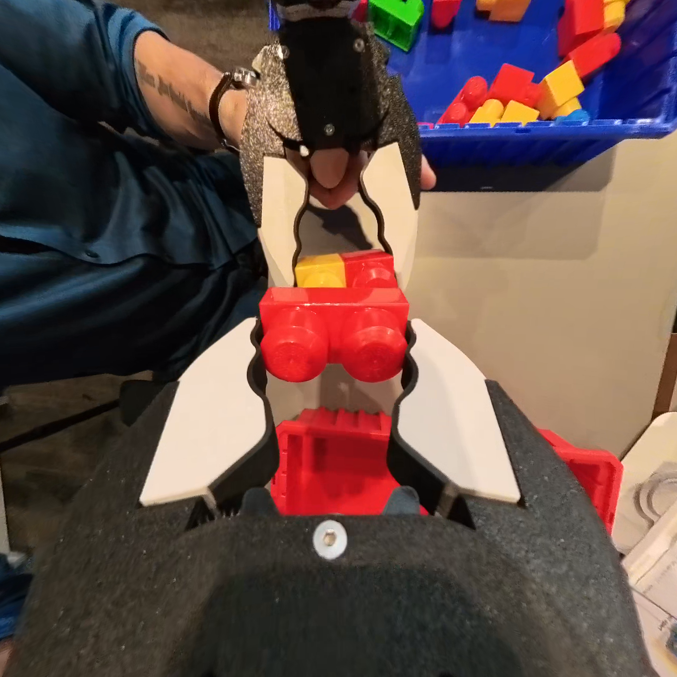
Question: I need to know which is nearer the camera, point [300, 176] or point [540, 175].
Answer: point [300, 176]

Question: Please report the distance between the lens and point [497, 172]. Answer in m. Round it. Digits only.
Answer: 0.39

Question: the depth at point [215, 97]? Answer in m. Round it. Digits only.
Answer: 0.27

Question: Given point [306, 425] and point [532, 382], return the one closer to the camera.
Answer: point [306, 425]

